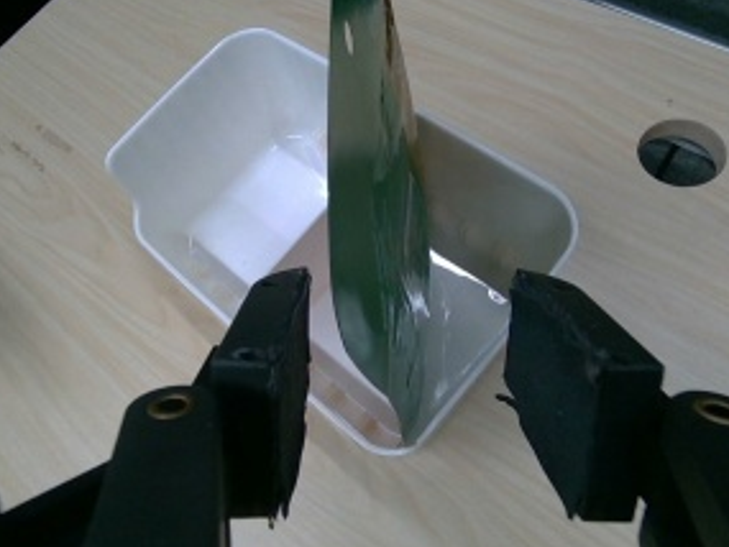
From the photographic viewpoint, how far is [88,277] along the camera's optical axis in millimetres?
392

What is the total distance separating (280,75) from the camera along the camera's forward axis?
0.350 meters

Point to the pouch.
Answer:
(377, 195)

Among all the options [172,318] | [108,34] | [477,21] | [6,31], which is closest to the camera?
[172,318]

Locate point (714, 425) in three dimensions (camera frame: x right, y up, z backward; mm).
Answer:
(41, -18, -66)

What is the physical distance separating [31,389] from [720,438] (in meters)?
0.407

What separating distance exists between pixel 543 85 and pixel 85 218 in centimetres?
34.3

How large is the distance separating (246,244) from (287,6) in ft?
0.717

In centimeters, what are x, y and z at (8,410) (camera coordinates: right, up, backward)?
(-23.8, -9.2, -36.6)

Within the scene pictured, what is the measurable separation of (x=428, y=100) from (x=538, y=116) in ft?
0.248

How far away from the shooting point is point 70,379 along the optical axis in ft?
1.196

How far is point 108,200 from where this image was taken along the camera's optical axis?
0.414m

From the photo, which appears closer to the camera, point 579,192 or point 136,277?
point 579,192

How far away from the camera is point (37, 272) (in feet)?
1.325

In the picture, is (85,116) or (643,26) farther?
(85,116)

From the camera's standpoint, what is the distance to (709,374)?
0.958 feet

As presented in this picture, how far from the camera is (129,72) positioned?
0.462 metres

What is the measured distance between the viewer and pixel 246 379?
72 mm
